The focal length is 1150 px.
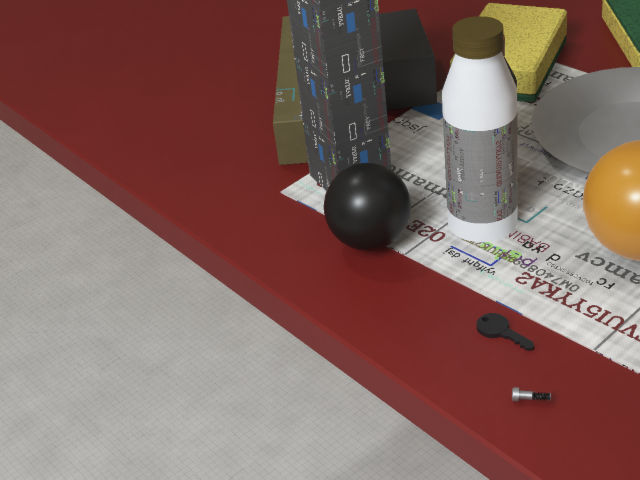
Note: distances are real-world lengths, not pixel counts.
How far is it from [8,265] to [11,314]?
0.141 m

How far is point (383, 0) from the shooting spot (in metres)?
1.055

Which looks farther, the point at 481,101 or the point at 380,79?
the point at 380,79

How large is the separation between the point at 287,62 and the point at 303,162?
0.096 meters

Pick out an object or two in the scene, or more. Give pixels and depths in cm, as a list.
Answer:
- box (407, 61): 87.1 cm
- bottle (480, 134): 70.1 cm

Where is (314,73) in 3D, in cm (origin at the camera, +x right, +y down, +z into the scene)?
(-0.4, -10.9, 75.4)

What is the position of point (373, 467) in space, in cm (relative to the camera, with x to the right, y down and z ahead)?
(7.3, 30.9, 156.6)

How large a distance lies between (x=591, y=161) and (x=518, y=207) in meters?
0.063

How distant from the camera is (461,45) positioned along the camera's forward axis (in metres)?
0.679

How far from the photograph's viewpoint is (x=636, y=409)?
62.1 cm

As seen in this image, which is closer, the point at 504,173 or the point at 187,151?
the point at 504,173

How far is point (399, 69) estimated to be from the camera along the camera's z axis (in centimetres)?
87.4

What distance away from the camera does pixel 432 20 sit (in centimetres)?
101.2

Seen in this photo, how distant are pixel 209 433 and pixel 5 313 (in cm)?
48.0

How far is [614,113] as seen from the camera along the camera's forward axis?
85.0 cm

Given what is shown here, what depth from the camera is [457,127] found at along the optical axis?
0.705 meters

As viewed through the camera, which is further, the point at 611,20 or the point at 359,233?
the point at 611,20

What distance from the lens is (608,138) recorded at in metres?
0.825
